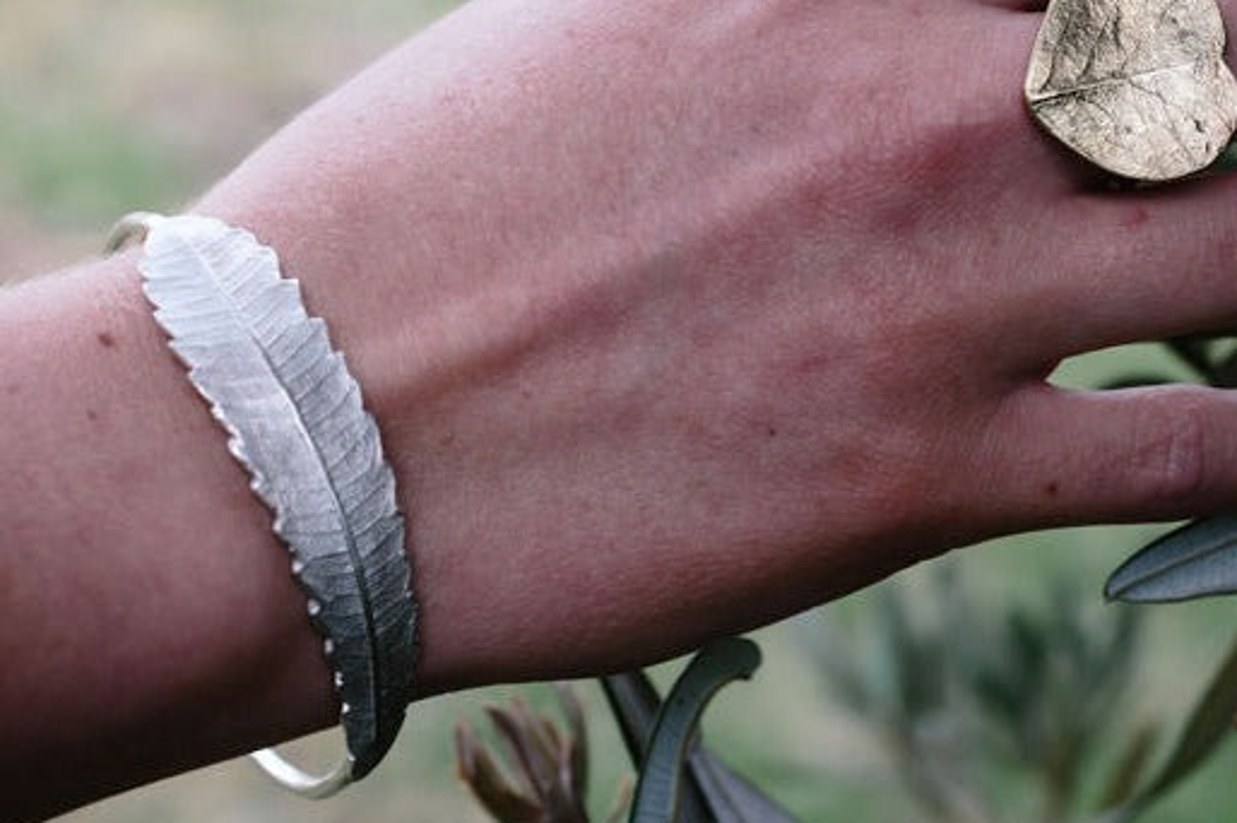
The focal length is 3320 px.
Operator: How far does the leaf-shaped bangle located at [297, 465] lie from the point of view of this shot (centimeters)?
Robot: approximately 33.7 centimeters
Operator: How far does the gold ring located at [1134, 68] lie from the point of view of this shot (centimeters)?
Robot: approximately 34.5 centimeters
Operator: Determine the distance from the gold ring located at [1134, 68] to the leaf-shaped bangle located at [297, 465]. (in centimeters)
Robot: approximately 9.5 centimeters
